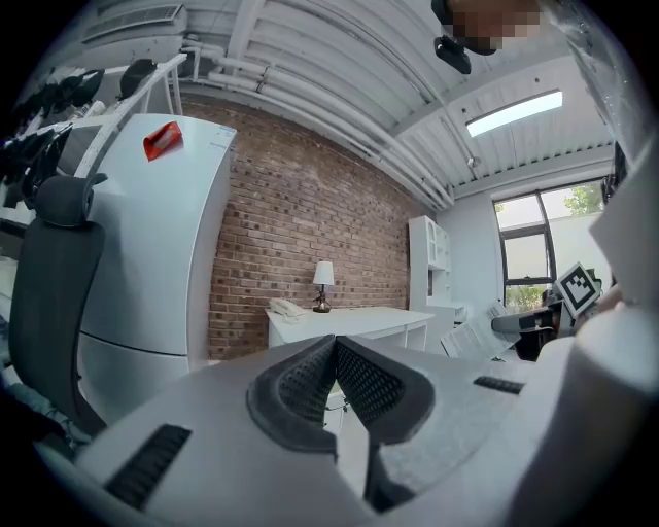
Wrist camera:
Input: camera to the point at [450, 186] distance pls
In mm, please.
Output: Approximately 2356 mm.
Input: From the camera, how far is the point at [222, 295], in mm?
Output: Approximately 882 mm.
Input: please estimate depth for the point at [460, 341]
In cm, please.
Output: Approximately 22.0 cm.
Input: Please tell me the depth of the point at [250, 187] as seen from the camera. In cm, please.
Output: Approximately 101.9 cm.
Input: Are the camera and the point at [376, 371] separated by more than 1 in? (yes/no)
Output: Yes.
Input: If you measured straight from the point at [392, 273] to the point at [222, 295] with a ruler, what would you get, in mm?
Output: Approximately 1715 mm.
